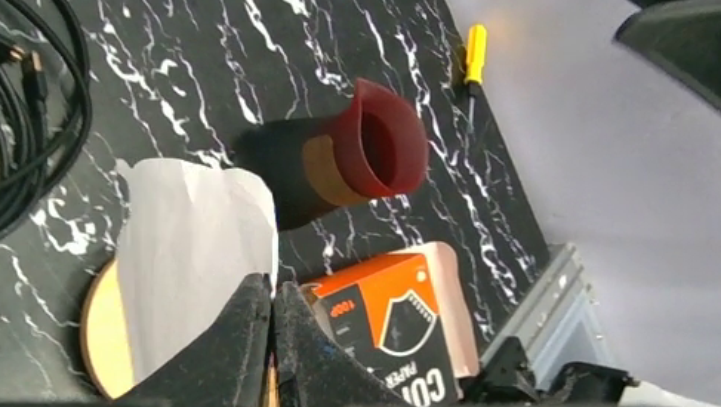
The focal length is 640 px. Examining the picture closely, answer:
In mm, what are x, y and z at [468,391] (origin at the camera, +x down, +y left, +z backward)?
(193, -108, -671)

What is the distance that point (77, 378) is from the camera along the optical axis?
38.7cm

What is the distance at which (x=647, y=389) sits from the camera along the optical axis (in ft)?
1.95

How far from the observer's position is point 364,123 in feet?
1.54

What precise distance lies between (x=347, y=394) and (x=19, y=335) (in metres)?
0.35

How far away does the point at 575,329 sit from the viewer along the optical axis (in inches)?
33.90

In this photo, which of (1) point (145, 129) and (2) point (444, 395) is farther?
(2) point (444, 395)

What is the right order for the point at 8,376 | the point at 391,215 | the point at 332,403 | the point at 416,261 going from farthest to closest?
1. the point at 391,215
2. the point at 416,261
3. the point at 8,376
4. the point at 332,403

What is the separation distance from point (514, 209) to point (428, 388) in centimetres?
31.6

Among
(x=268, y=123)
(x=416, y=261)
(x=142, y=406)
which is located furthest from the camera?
(x=416, y=261)

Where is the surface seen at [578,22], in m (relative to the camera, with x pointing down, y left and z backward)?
(-0.198, -0.235, -0.736)

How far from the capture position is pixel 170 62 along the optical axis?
47.5 centimetres

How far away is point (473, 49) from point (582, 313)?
37.7 cm

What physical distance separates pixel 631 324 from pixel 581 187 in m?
0.21

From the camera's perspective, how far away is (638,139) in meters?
0.76

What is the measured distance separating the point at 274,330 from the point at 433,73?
643 millimetres

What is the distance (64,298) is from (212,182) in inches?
10.53

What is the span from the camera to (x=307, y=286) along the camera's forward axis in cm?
50.8

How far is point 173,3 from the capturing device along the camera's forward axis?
487 millimetres

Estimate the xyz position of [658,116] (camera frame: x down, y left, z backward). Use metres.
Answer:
(-0.095, -0.320, -0.739)

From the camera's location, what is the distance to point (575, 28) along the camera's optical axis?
0.74m

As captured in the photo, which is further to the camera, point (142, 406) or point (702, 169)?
point (702, 169)

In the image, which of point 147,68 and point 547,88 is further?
point 547,88
